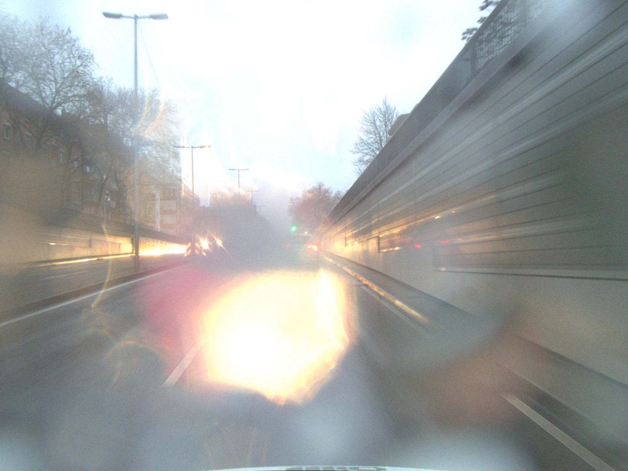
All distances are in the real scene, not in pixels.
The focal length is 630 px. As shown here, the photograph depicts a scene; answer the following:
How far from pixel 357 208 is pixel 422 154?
1388cm

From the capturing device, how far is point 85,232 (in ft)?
140

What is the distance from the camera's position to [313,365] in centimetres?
734

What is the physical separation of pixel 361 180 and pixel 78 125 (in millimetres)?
32022

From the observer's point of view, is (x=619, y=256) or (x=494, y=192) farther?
(x=494, y=192)

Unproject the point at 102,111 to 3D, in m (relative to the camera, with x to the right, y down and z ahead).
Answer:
(-18.76, -10.47, 55.90)

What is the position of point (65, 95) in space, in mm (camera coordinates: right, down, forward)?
(-19325, -10367, 48890)

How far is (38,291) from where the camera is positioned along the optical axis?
13.5 m

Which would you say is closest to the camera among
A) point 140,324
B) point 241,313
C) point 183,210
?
point 140,324

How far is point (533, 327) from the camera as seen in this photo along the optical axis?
784cm

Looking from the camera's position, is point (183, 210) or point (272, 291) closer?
point (272, 291)

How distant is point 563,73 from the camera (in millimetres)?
6910

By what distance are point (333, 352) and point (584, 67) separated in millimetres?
4236

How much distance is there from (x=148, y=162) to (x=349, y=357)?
65443 mm

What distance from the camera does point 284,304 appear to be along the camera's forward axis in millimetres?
24241

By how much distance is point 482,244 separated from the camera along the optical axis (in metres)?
9.93

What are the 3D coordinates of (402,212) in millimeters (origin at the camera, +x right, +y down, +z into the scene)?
(2400, -579, 17162)

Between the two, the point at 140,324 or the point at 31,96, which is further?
the point at 31,96

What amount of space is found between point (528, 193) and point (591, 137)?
1.74 m

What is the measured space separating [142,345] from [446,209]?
21.2 feet

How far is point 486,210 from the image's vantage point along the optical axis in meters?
9.72

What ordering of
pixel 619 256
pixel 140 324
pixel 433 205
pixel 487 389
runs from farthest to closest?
pixel 433 205 → pixel 140 324 → pixel 487 389 → pixel 619 256

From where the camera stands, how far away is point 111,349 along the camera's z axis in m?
7.91
